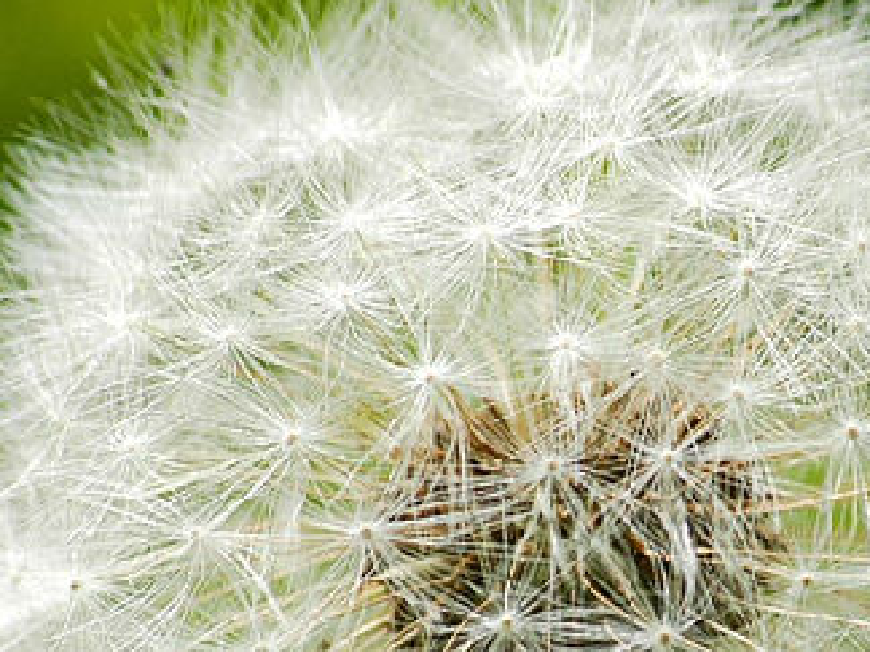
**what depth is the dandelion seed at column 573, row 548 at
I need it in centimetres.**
11.4 centimetres

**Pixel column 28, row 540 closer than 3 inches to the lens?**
no

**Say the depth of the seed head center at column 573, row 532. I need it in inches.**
4.5 inches

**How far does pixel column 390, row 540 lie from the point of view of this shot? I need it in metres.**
0.116 metres

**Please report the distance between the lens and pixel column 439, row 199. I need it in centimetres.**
11.8 centimetres

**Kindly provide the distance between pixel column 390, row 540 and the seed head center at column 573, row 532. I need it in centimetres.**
0.7 centimetres

